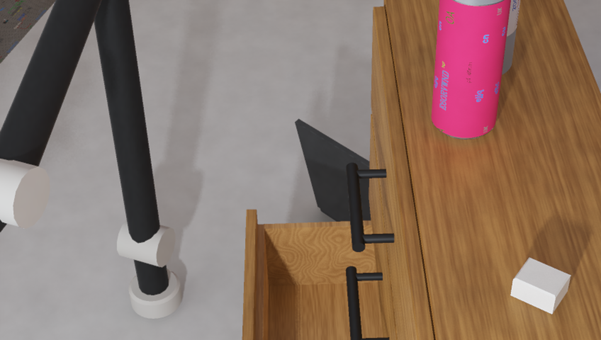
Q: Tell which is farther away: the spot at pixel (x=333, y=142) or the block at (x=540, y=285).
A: the spot at pixel (x=333, y=142)
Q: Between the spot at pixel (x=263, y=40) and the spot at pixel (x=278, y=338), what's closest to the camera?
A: the spot at pixel (x=278, y=338)
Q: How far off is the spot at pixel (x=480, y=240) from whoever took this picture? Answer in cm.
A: 74.6 cm
